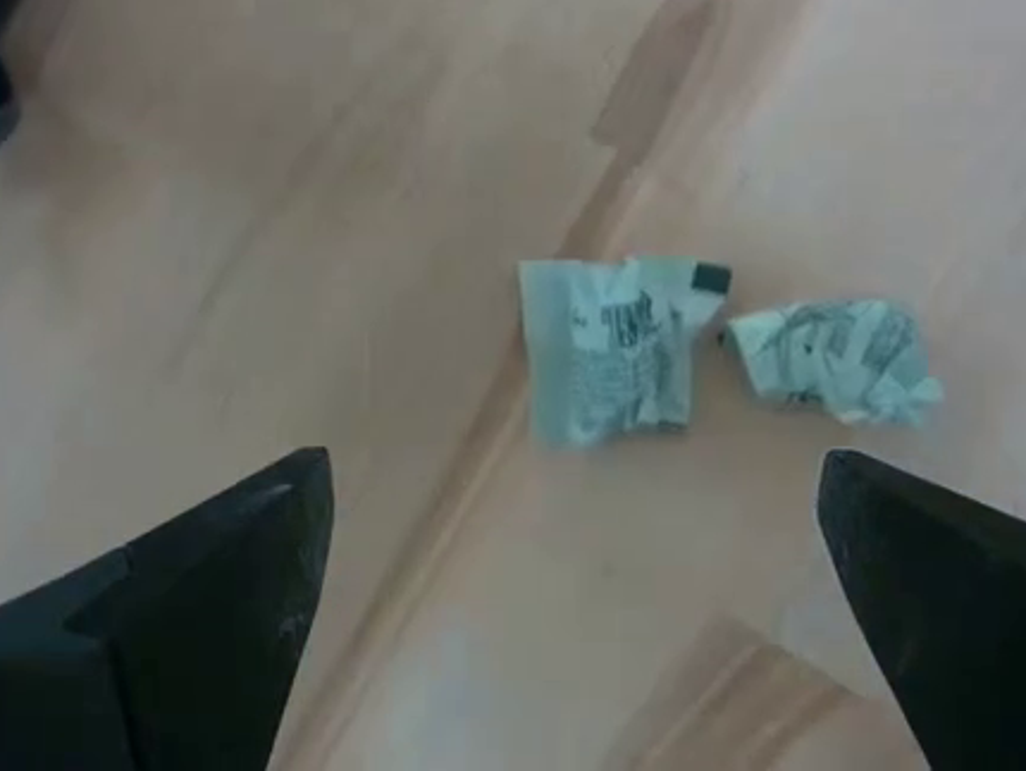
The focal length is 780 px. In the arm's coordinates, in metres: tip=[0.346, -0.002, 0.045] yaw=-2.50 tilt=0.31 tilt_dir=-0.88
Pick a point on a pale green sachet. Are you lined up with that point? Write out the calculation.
Pale green sachet: at (616, 316)
Going straight down, the gripper lands at: (565, 433)
Error right in the image ≈ 0.010 m
Error up in the image ≈ 0.024 m
Image right, in the arm's axes = (cos(yaw), sin(yaw)) = (cos(-2.50), sin(-2.50)) = (-0.801, -0.598)
Image up, in the arm's axes = (-sin(yaw), cos(yaw)) = (0.598, -0.801)
Move = error right × image right + error up × image up = 0.010 × (-0.801, -0.598) + 0.024 × (0.598, -0.801) = (0.006, -0.025) m
Goal = tip + move = (0.346, -0.002) + (0.006, -0.025) = (0.352, -0.027) m
Length of the move = √(0.006² + (-0.025)²) = 0.026 m
Lined up (within 0.02 m)? 0.026 ≥ 0.02, so no
